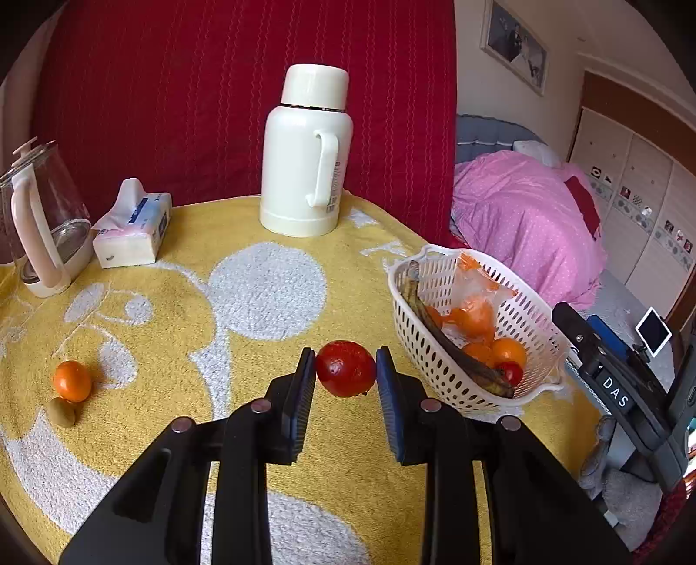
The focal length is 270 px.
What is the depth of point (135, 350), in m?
0.184
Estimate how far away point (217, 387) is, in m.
0.184
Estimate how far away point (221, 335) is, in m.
0.223
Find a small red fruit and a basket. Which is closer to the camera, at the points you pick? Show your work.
Small red fruit: at (346, 371), depth ≈ 11.6 cm
Basket: at (525, 314), depth ≈ 24.4 cm
Depths: 11.6 < 24.4
Closer to the camera: small red fruit
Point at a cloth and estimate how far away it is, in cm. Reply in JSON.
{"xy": [513, 211], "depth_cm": 96.1}
